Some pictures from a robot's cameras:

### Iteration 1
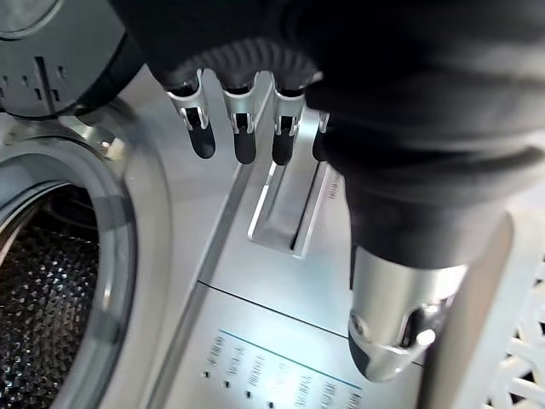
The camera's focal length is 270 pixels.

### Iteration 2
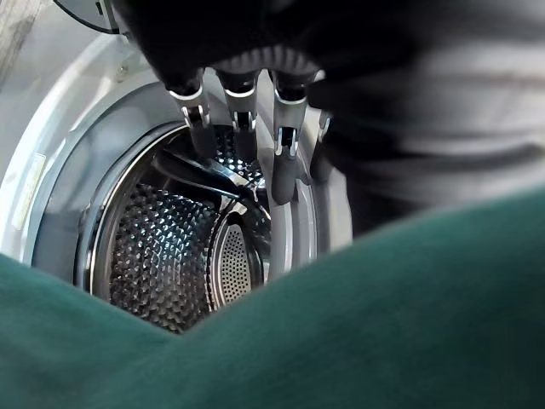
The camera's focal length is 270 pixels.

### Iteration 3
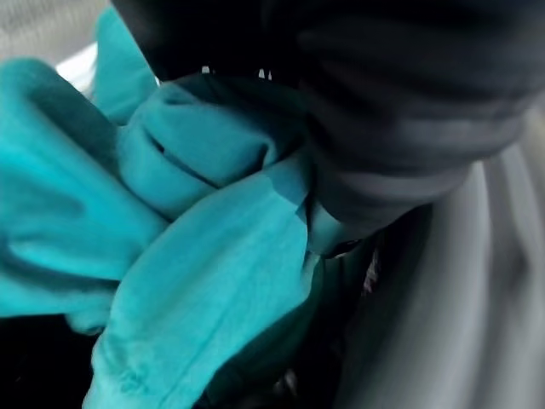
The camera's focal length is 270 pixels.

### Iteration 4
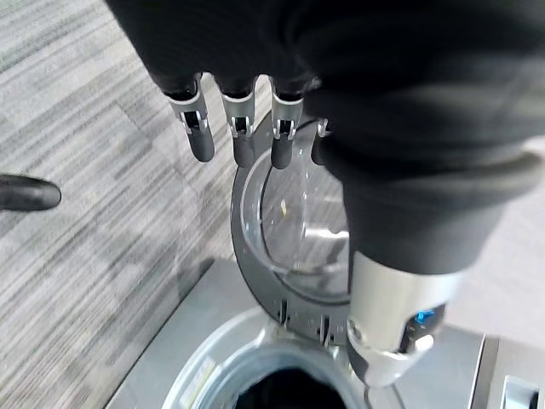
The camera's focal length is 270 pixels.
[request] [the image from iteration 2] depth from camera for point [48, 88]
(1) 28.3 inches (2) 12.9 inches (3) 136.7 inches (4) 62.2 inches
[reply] (2)
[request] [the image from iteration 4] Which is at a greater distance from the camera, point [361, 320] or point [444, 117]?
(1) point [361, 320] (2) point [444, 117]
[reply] (1)
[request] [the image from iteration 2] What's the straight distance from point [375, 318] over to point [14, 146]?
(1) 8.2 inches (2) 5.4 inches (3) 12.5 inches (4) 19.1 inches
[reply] (4)
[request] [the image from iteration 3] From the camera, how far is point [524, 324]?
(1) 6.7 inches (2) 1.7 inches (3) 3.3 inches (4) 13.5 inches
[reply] (3)
